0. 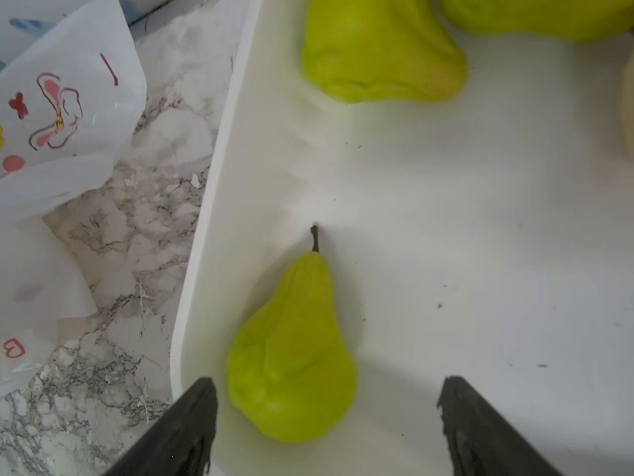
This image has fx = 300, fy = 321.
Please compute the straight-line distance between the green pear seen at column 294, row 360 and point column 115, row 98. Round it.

Straight-line distance, the green pear seen at column 294, row 360 to point column 115, row 98: 24 centimetres.

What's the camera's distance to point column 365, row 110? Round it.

Looking through the camera, point column 365, row 110 is about 19 centimetres away.

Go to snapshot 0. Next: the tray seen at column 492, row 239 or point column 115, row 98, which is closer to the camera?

Looking at the tray seen at column 492, row 239 and point column 115, row 98, what sits nearer the lens is the tray seen at column 492, row 239.

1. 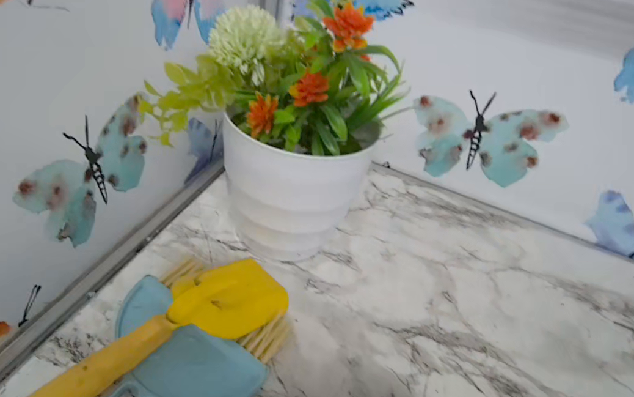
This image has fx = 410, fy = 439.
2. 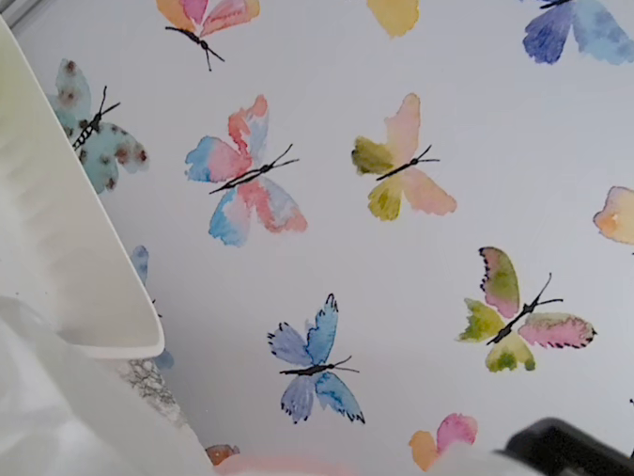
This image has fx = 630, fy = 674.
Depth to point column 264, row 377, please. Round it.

Point column 264, row 377 appears at a camera distance of 74 centimetres.

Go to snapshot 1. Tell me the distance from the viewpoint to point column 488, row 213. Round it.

The distance from the camera to point column 488, row 213 is 49 centimetres.

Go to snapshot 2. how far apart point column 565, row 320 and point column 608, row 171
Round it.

Measured point to point, point column 565, row 320 and point column 608, row 171 are 15 centimetres apart.

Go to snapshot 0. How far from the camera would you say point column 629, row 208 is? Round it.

Point column 629, row 208 lies at roughly 13 centimetres from the camera.

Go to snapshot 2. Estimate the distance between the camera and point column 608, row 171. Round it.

The photo places point column 608, row 171 at a depth of 73 centimetres.

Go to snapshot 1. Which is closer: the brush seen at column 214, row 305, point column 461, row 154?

Between the brush seen at column 214, row 305 and point column 461, row 154, the lens is nearest to the brush seen at column 214, row 305.

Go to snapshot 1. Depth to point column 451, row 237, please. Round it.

The range from the camera to point column 451, row 237 is 44 centimetres.

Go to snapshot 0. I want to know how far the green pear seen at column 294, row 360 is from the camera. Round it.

The depth of the green pear seen at column 294, row 360 is 15 centimetres.

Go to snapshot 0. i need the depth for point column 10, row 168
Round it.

Point column 10, row 168 lies at roughly 27 centimetres from the camera.

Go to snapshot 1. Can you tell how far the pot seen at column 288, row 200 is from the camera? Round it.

The camera's distance to the pot seen at column 288, row 200 comes out to 31 centimetres.

